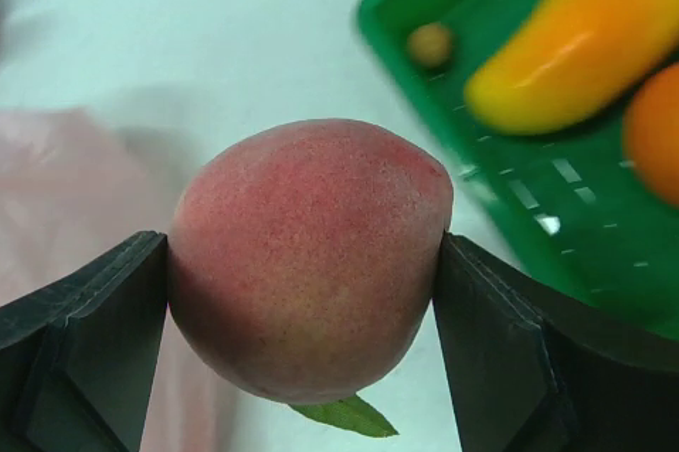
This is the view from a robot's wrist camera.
- If only the left half of the picture were kept, would the mango be cropped out?
- Yes
- At a constant speed, which of the mango or the pink-red peach would the camera reach sooner if heading straight for it?
- The pink-red peach
- With pixel rows counted downward from the top edge, which has the larger row number, the mango or the pink-red peach?
- The pink-red peach
- Suppose this picture is shown in a mirrored, selfie-style preview. Does the mango appear on the left or right side of the pink-red peach?
- Left
- If the photo were flipped upside down, which of the pink-red peach or the mango would end up nearer the top edge?
- The pink-red peach
- In a nearest-first ordering of the pink-red peach and the mango by distance from the camera, would placing the mango second be correct or wrong?
- Correct
